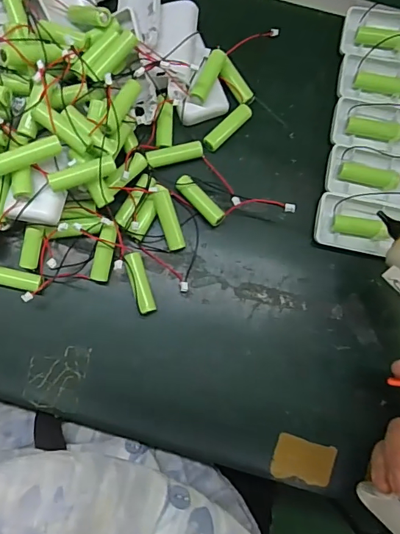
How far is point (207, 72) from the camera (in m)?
0.38
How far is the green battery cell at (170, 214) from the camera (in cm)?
36.6
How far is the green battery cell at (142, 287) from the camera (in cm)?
35.8
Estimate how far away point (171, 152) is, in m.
0.37
